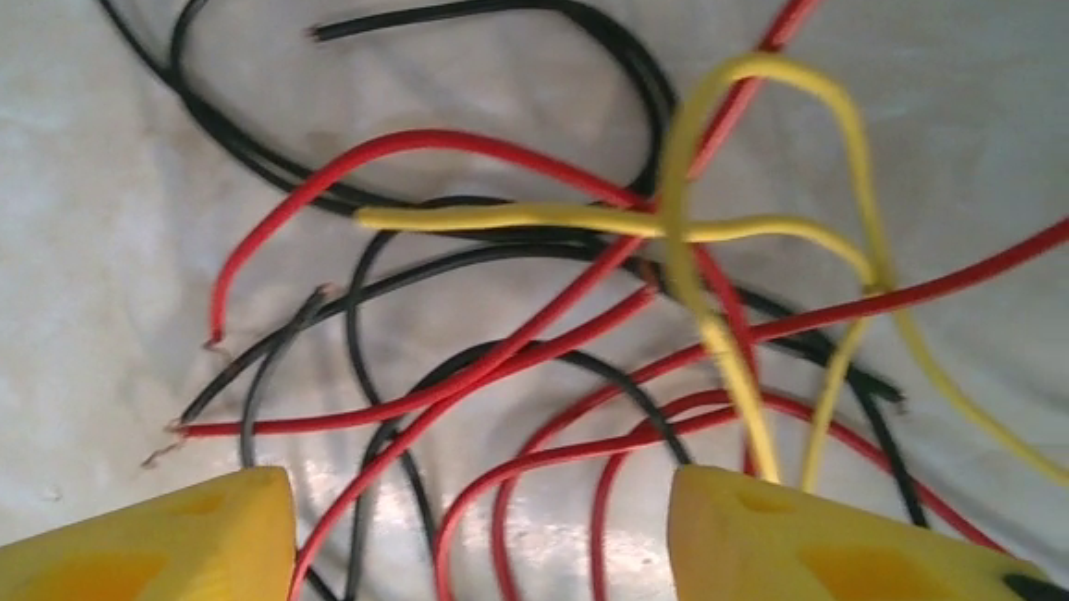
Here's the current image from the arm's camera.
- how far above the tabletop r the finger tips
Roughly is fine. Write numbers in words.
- eight centimetres
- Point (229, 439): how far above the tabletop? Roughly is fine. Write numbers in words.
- zero centimetres
